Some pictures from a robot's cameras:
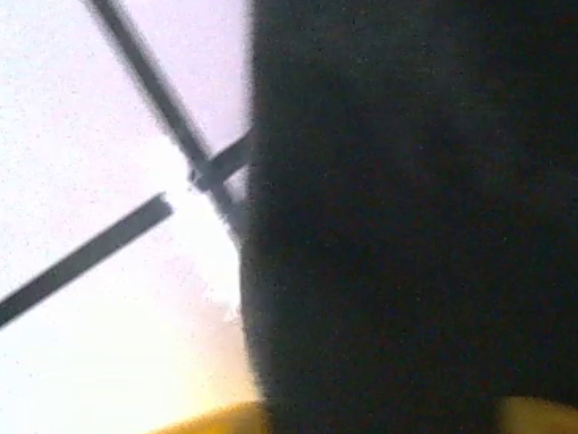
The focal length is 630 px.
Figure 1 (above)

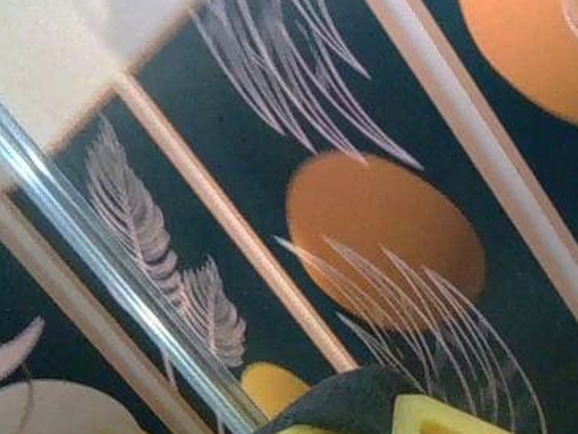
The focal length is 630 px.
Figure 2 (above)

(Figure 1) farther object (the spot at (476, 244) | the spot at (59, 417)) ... The spot at (59, 417).
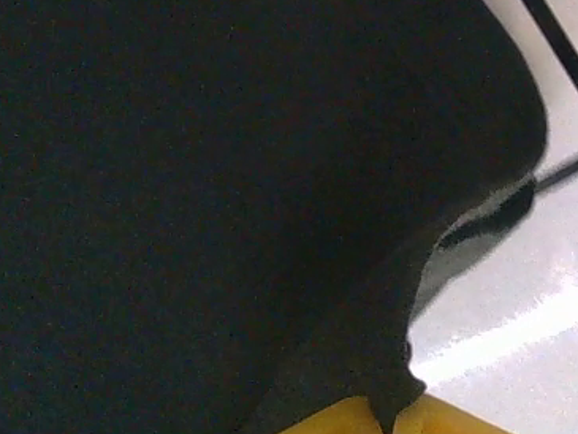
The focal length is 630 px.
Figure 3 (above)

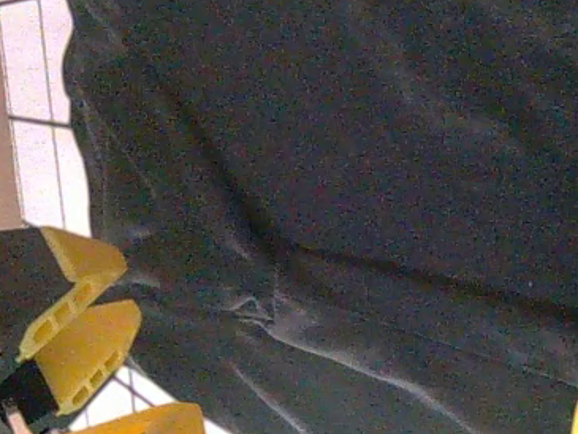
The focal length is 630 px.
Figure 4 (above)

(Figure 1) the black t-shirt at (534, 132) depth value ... 0.080 m.
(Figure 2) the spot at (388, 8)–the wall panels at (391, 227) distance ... 0.223 m.
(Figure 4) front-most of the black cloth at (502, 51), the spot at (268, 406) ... The black cloth at (502, 51).
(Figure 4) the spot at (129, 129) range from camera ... 0.413 m.
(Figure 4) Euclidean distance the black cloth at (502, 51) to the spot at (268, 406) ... 0.239 m.
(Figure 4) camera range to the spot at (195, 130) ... 0.360 m.
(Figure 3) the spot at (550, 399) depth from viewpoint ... 0.154 m.
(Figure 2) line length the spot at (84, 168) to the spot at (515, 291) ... 0.585 m.
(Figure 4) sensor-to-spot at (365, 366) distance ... 0.282 m.
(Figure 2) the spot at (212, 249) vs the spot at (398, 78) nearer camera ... The spot at (398, 78).
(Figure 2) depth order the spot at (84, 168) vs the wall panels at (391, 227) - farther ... The spot at (84, 168).
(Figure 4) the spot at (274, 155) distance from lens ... 0.307 m.
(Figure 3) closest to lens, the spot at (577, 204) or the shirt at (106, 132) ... The spot at (577, 204).
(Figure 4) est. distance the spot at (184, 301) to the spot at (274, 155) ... 0.135 m.
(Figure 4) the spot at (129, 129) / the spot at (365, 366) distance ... 0.225 m.
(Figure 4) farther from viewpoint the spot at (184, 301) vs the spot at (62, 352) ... The spot at (184, 301).
